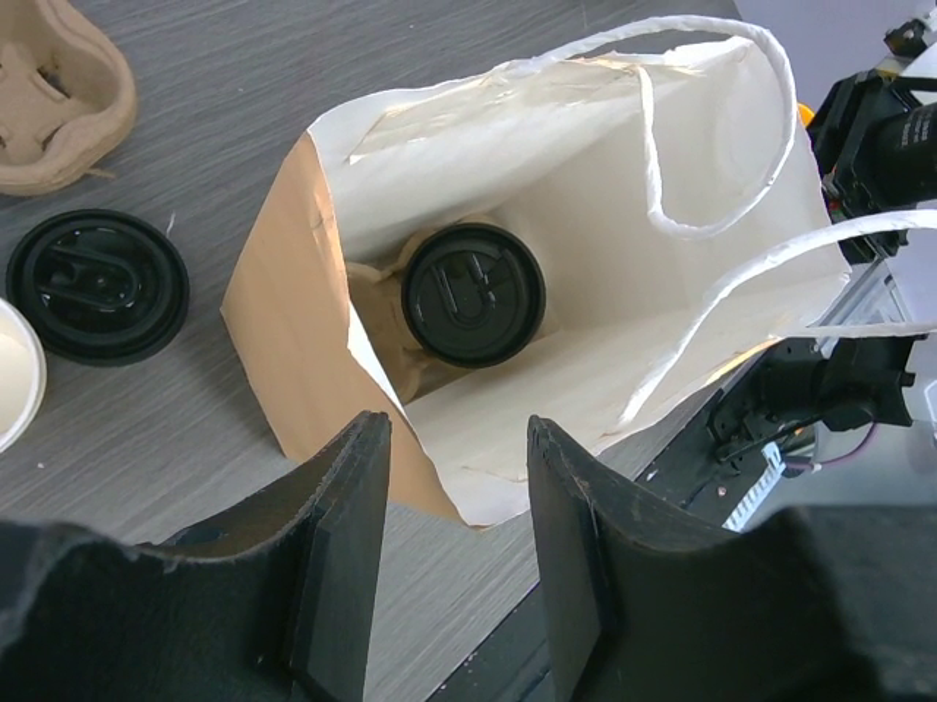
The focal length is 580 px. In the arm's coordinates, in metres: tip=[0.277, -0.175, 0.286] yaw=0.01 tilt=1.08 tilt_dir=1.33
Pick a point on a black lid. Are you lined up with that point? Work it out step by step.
Black lid: at (95, 278)
Spot straight below the gripper: (285, 433)
Offset right in the image ≈ -0.112 m
Offset up in the image ≈ 0.083 m
Image right, in the arm's axes = (cos(yaw), sin(yaw)) = (cos(0.01), sin(0.01)) = (1.000, 0.010)
Image up, in the arm's axes = (-sin(yaw), cos(yaw)) = (-0.010, 1.000)
Move = offset right × image right + offset up × image up = -0.112 × (1.000, 0.010) + 0.083 × (-0.010, 1.000) = (-0.113, 0.082) m
Goal = tip + move = (0.277, -0.175) + (-0.113, 0.082) = (0.164, -0.093) m
Length of the move = √((-0.113)² + 0.082²) = 0.140 m
Lined up (within 0.02 m)? 0.140 ≥ 0.02, so no
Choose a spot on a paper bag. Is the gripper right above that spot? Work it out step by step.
Paper bag: at (564, 146)
Spot straight below the gripper: (285, 433)
Offset right in the image ≈ 0.112 m
Offset up in the image ≈ 0.153 m
Image right, in the arm's axes = (cos(yaw), sin(yaw)) = (cos(0.01), sin(0.01)) = (1.000, 0.010)
Image up, in the arm's axes = (-sin(yaw), cos(yaw)) = (-0.010, 1.000)
Move = offset right × image right + offset up × image up = 0.112 × (1.000, 0.010) + 0.153 × (-0.010, 1.000) = (0.110, 0.154) m
Goal = tip + move = (0.277, -0.175) + (0.110, 0.154) = (0.387, -0.021) m
Length of the move = √(0.110² + 0.154²) = 0.189 m
Lined up (within 0.02 m)? 0.189 ≥ 0.02, so no
